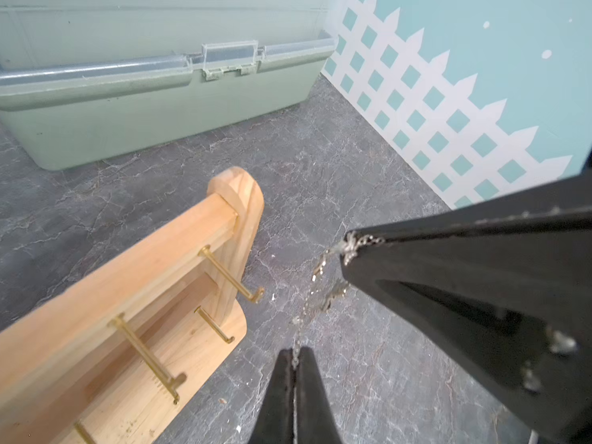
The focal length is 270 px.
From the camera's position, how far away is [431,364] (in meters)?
0.327

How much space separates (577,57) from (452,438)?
1.584 ft

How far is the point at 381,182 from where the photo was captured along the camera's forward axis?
0.471m

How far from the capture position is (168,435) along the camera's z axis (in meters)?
0.217

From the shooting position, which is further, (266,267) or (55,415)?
(266,267)

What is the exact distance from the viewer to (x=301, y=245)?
34.9cm

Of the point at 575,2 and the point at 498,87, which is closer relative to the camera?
the point at 575,2

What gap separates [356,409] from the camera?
0.275 meters

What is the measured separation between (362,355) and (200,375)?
0.173 m

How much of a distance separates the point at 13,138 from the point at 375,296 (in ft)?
1.320

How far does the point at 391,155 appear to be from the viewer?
0.522m

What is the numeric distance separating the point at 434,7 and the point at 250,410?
0.610 metres

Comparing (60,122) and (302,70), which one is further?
(302,70)

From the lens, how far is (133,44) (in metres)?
0.247

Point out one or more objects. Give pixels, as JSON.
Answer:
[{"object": "necklace", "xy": [316, 274]}]

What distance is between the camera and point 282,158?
415 mm

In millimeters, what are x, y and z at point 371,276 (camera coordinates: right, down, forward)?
(28, 19, 100)

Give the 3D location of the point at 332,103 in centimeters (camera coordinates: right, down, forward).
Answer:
(7.4, -22.5, 54.1)
